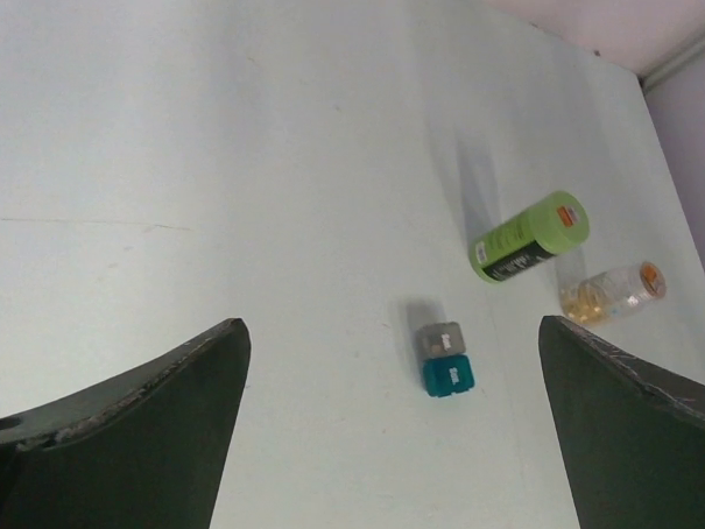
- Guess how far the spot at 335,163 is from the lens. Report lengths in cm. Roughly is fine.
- 45 cm
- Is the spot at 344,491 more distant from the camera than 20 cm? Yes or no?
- yes
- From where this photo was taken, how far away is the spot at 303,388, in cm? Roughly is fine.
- 37 cm
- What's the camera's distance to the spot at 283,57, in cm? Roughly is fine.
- 47 cm
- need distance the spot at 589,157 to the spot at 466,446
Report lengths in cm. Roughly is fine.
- 44 cm
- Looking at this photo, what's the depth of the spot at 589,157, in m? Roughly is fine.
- 0.65 m
